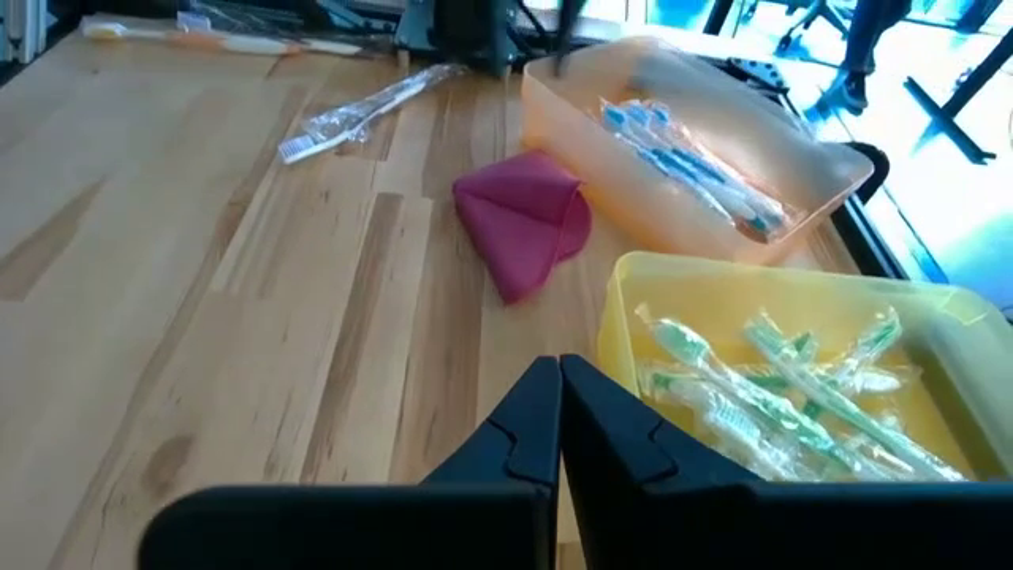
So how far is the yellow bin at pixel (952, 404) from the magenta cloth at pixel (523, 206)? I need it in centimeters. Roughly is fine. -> approximately 32cm
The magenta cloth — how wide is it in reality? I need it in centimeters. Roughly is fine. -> approximately 9cm
